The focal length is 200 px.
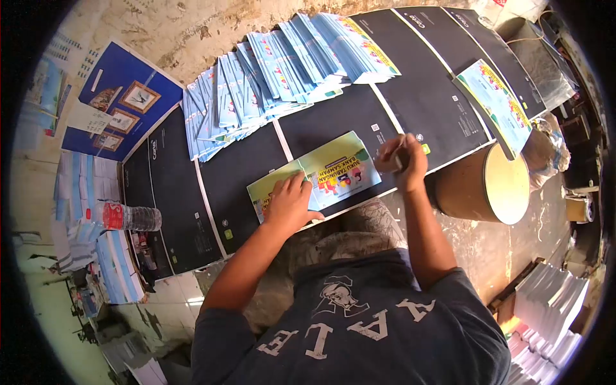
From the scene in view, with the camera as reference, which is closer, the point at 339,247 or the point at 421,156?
the point at 421,156

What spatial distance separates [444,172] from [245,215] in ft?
3.16

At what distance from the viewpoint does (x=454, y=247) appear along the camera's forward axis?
1.05 m

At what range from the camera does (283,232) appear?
370mm

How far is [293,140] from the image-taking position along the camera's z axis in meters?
0.49

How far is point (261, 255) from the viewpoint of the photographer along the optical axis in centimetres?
34.1

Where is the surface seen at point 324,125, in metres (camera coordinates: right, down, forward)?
(0.028, -0.175, 0.481)

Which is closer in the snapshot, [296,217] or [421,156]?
[421,156]

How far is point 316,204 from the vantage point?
0.46 m

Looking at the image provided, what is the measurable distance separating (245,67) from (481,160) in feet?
3.12

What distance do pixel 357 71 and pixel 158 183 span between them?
77.0 cm

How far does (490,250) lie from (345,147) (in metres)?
1.50

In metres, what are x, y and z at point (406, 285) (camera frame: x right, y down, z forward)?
(0.172, 0.168, 0.307)

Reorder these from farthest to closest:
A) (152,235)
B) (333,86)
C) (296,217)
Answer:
(152,235) → (333,86) → (296,217)

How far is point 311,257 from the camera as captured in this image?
502 millimetres

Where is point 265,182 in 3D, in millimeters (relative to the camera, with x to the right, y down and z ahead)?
(-119, -30, 486)

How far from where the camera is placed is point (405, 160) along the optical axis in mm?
292

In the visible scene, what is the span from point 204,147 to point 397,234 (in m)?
0.57

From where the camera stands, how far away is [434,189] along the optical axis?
102.6 cm

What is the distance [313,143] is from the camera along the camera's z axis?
483 mm

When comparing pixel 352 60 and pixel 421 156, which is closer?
pixel 421 156

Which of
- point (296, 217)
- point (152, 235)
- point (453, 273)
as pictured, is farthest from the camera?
point (152, 235)

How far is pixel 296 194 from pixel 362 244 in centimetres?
21.2
